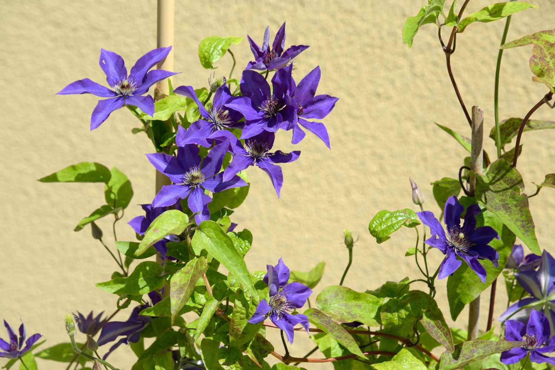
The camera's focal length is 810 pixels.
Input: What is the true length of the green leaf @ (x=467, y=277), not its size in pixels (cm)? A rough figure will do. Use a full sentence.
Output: The longest visible dimension of the green leaf @ (x=467, y=277) is 12 cm.
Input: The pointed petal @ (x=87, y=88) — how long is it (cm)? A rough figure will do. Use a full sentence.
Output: The overall length of the pointed petal @ (x=87, y=88) works out to 6 cm.
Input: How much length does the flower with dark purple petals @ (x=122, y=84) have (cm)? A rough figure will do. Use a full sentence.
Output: End to end, the flower with dark purple petals @ (x=122, y=84) spans about 13 cm.
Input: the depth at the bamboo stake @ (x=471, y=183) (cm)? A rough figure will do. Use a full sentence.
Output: The range from the camera to the bamboo stake @ (x=471, y=183) is 91 cm.
